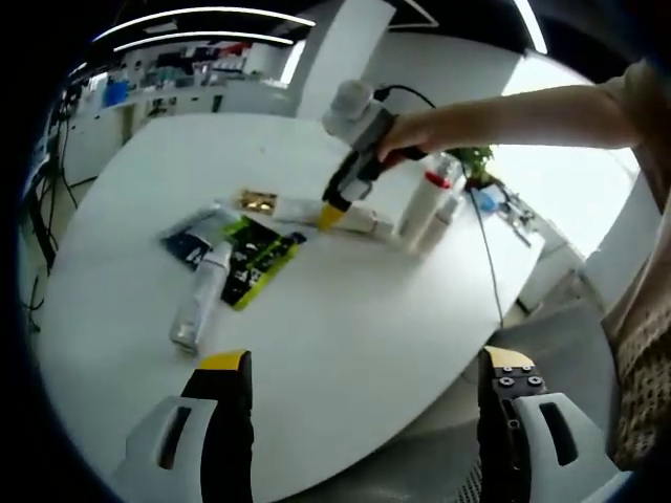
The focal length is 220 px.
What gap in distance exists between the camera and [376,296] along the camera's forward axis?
265mm

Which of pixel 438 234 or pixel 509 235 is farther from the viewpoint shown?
pixel 509 235

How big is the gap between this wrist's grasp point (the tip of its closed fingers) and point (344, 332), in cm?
9.1

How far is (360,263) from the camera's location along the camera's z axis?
29.7 centimetres

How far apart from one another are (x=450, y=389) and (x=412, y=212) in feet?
0.850

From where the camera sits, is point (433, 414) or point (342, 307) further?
point (342, 307)

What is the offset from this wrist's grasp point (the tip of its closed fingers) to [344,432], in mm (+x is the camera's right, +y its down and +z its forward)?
(-7, 89, 13)

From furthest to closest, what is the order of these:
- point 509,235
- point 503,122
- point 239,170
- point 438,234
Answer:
point 509,235 → point 239,170 → point 438,234 → point 503,122

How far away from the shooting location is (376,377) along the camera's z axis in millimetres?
186

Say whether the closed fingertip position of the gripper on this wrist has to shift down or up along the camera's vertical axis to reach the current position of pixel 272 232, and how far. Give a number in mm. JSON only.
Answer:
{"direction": "up", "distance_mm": 84}

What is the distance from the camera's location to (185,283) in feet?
0.573

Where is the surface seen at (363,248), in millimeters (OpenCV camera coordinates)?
(9, -13, 324)

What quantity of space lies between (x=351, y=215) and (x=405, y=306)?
156mm

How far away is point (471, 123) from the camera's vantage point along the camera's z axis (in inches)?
7.69

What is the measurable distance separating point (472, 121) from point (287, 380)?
321 millimetres

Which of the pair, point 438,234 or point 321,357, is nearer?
point 321,357

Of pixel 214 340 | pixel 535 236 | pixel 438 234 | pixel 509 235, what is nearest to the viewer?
pixel 214 340

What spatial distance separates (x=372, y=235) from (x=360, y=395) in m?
0.248

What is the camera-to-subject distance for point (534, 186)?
1.640 meters

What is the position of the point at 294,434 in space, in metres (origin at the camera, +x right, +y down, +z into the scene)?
(-0.048, 0.134, 0.124)

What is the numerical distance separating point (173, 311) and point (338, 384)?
0.166 meters

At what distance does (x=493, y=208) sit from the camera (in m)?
0.874

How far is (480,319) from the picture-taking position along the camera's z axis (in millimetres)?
302

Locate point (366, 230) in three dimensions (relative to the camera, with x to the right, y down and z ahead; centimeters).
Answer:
(1.5, -4.3, 34.5)

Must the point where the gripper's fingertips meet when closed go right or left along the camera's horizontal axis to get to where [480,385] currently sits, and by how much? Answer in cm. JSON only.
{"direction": "right", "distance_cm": 6.3}

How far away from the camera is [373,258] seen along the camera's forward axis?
0.316m

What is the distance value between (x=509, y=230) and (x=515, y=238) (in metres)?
0.065
